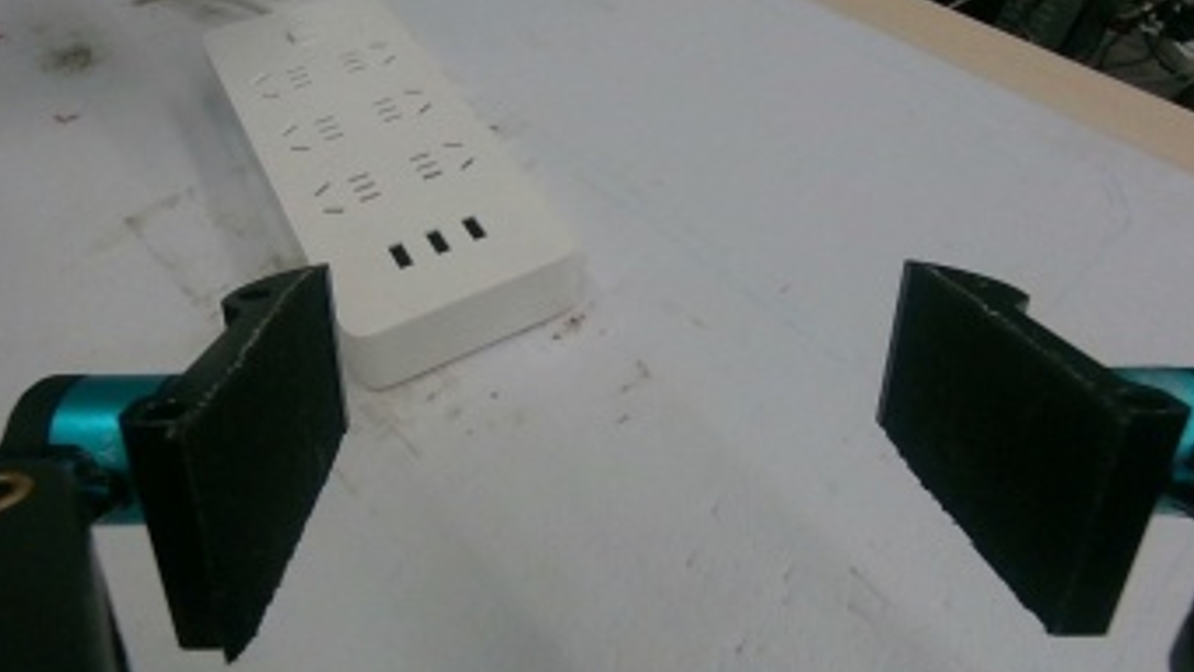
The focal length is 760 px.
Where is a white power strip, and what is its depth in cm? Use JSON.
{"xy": [414, 208], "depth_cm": 27.5}
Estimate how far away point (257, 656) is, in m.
0.206
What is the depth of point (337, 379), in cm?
12.1
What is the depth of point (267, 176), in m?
0.289
